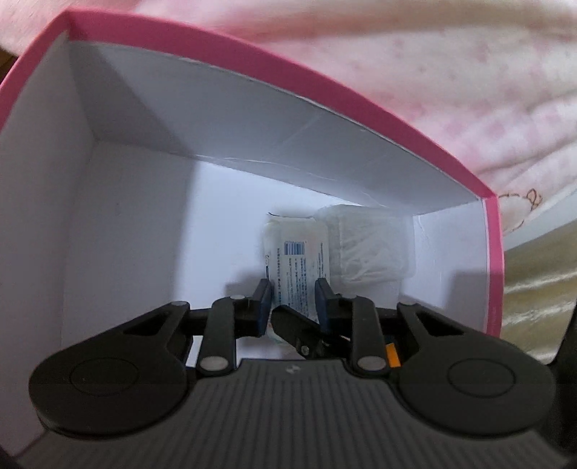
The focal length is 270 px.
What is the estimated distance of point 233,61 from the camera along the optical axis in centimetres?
8.4

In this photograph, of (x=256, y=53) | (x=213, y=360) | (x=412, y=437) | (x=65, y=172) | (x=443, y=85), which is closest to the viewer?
(x=412, y=437)

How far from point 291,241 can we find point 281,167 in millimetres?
48

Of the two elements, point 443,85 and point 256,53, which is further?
point 443,85

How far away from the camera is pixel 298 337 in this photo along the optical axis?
0.12m

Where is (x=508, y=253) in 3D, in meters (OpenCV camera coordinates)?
(0.633, 0.089, 0.593)

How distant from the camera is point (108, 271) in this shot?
5.19 inches

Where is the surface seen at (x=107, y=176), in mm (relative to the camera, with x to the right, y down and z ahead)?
(-116, -29, 139)

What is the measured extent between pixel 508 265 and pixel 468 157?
563mm

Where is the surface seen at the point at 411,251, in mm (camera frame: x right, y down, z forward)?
(109, 26, 227)

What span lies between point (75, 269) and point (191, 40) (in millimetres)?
140

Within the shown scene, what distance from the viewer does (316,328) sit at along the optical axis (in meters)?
0.12

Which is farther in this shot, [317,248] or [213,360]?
[317,248]

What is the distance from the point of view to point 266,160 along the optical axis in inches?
6.43

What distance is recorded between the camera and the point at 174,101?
10.6 centimetres

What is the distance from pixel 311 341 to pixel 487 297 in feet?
0.49

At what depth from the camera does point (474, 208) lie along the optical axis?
0.18 m

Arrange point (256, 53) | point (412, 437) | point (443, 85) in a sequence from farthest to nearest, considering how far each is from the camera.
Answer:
point (443, 85) > point (256, 53) > point (412, 437)

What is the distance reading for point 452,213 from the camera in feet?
0.67

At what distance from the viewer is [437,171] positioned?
14.9 cm

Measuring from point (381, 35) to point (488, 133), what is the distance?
0.11 meters

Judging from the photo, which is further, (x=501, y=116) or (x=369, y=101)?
(x=501, y=116)

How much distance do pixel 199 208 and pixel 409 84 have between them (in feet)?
0.50
